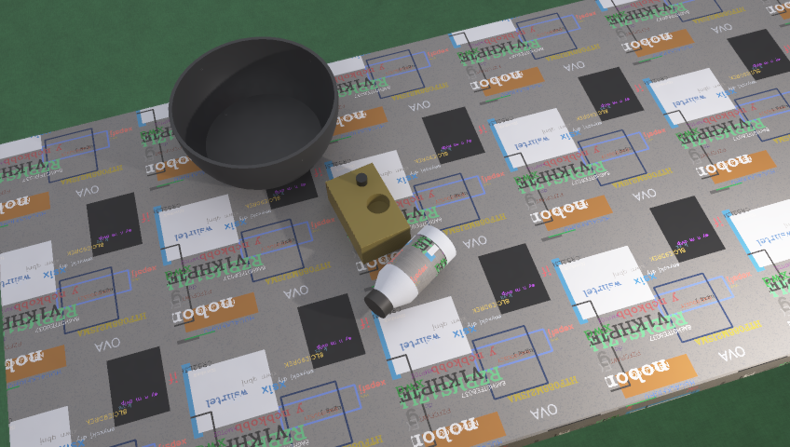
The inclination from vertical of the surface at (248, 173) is 3 deg.
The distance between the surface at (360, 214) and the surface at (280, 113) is 20 centimetres.
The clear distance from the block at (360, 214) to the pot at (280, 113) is 3 centimetres.
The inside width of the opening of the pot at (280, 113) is 19 centimetres.
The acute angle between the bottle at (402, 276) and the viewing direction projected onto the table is 45 deg.
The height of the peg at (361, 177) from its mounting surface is 1 centimetre.
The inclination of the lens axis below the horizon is 58 deg.
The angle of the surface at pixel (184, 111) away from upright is 13 deg.
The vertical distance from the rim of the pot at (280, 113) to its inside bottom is 7 centimetres.
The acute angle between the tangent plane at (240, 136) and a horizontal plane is 0 deg.
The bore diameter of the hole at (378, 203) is 3 centimetres.
